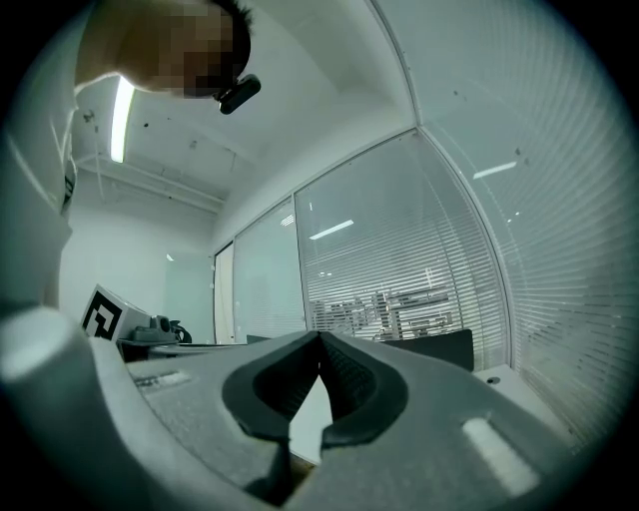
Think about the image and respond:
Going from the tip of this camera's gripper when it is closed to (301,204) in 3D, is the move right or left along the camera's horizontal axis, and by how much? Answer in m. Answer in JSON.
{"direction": "left", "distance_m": 0.178}

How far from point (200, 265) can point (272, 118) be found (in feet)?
8.327

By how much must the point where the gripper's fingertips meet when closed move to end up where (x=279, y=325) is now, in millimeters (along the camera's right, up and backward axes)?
(-358, -556, -1087)

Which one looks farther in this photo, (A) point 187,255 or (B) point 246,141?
(A) point 187,255

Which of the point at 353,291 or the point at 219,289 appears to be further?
the point at 219,289

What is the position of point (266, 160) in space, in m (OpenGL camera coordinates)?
(-0.791, 1.353, -1.861)

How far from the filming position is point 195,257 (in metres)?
2.145

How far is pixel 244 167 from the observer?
2.083m

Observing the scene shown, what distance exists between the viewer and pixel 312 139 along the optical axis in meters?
1.397

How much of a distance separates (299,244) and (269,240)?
0.442m

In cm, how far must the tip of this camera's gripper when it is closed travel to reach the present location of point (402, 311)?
79.6

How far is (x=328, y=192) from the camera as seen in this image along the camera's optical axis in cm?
115.0

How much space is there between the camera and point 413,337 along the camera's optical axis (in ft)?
2.151

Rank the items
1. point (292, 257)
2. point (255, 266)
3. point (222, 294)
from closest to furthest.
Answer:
point (292, 257)
point (255, 266)
point (222, 294)

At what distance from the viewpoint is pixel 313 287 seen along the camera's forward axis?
1.077m

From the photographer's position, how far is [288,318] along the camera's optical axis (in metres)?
1.152

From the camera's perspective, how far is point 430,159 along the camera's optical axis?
2.409 feet

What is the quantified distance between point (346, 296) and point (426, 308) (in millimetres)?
464

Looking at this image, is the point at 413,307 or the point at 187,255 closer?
the point at 413,307

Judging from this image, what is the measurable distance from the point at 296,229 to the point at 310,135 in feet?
3.764

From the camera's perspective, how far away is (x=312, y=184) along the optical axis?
50.13 inches

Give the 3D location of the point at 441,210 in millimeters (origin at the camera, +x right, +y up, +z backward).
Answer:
(662, 248, -681)

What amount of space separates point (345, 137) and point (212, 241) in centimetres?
275.5

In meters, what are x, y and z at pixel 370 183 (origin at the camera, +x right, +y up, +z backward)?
(0.343, 0.501, -0.958)

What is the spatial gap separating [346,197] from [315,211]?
0.947ft

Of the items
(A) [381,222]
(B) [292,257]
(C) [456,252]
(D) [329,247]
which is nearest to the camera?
(C) [456,252]

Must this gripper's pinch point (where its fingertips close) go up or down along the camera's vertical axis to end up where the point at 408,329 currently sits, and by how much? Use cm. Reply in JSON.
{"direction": "down", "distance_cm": 34.3}
